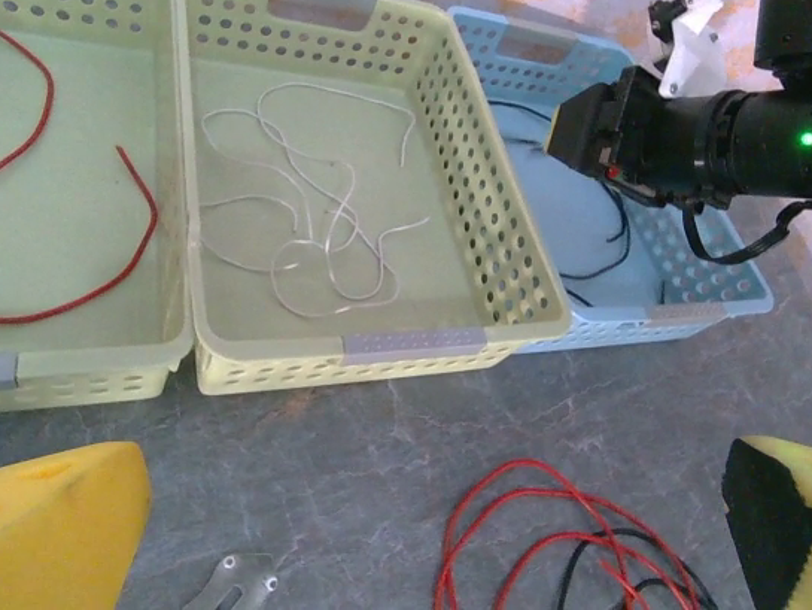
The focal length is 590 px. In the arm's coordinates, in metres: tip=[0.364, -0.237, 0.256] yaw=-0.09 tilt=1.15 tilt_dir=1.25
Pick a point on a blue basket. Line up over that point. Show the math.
Blue basket: pixel (701, 306)
Spot straight below the gripper: below the image
Error right in the image: about 0.277 m
Error up in the image: about 0.186 m
Image right, in the arm's axes = (cos(yaw), sin(yaw)) = (cos(-0.09), sin(-0.09)) = (0.996, -0.090)
Image up, in the arm's axes = (-sin(yaw), cos(yaw)) = (0.090, 0.996)
Move = error right * image right + error up * image up = 0.277 * (0.996, -0.090) + 0.186 * (0.090, 0.996) = (0.293, 0.160) m
Goal = tip + move = (0.364, -0.237) + (0.293, 0.160) = (0.657, -0.077) m
Length of the move = sqrt(0.293^2 + 0.160^2) = 0.334 m
Already lined up (within 0.02 m)? 0.334 >= 0.02, so no
